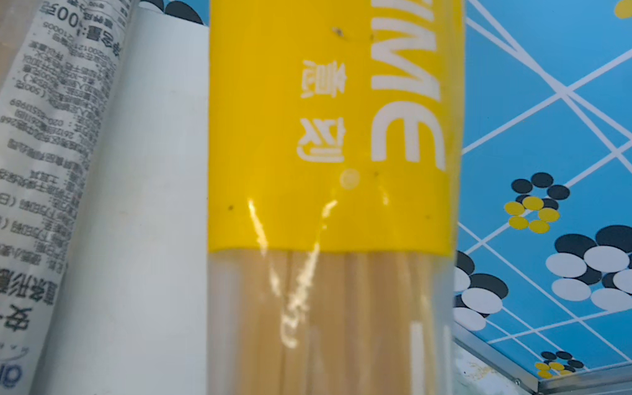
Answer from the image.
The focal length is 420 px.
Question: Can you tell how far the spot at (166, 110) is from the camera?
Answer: Depth: 209 millimetres.

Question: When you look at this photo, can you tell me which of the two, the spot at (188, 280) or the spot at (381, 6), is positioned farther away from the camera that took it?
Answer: That's the spot at (188, 280).

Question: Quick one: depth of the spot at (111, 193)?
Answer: About 180 millimetres from the camera.

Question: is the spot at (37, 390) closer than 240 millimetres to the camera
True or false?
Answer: True

